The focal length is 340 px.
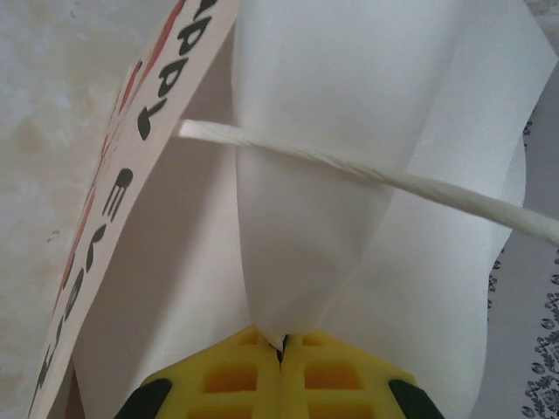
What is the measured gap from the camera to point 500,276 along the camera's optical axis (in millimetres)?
501

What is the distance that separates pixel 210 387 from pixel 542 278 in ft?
1.778

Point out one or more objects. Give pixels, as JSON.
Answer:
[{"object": "cord handle", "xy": [349, 161]}]

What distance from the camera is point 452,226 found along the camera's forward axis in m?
0.109

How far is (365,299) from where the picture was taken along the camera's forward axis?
0.336 feet

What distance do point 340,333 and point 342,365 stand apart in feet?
0.096

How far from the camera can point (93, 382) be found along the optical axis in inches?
4.97

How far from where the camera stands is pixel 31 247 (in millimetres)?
277

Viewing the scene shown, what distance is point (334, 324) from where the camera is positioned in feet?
0.325

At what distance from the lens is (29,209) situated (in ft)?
0.895

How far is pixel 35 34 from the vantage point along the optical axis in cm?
26.2

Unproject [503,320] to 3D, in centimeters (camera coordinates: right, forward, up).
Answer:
(32.2, 48.9, -15.5)

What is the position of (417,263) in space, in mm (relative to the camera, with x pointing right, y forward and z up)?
(43, 107, -16)

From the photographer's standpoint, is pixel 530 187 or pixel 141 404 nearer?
pixel 141 404

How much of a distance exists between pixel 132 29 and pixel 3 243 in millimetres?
207

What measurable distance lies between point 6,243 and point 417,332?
30.5 centimetres

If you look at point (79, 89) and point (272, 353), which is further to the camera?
point (79, 89)

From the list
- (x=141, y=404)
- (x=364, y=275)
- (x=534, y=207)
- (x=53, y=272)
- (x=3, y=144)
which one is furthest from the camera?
(x=534, y=207)
